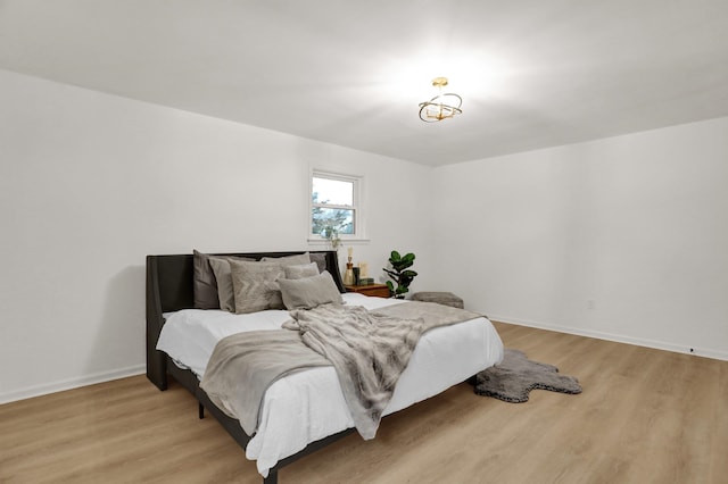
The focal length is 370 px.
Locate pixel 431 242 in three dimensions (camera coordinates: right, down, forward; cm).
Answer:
(115, 1, 623)

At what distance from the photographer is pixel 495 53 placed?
7.97 feet

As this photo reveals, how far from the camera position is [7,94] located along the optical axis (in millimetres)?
2719

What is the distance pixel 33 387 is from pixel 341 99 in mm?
3335

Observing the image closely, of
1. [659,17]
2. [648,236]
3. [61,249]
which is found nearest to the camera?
[659,17]

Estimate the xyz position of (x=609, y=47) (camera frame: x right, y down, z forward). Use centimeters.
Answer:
(156, -124, 234)

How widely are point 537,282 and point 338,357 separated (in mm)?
3995

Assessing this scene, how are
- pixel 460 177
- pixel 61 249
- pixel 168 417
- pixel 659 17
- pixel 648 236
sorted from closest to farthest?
pixel 659 17 → pixel 168 417 → pixel 61 249 → pixel 648 236 → pixel 460 177

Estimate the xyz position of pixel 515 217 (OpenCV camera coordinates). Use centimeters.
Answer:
(217, -35, 527)

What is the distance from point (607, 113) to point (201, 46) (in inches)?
142

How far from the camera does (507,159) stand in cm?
534

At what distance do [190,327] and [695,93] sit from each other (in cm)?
447

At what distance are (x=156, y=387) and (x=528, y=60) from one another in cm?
372

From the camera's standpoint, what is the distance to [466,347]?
2635 millimetres

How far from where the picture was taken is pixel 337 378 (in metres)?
1.83

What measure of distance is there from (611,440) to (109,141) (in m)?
4.29

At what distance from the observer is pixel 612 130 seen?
412cm

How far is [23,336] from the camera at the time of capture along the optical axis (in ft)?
9.09

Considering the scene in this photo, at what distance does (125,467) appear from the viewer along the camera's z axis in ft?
6.28

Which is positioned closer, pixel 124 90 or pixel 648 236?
pixel 124 90

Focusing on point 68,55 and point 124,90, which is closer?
point 68,55

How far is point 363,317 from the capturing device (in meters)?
2.71
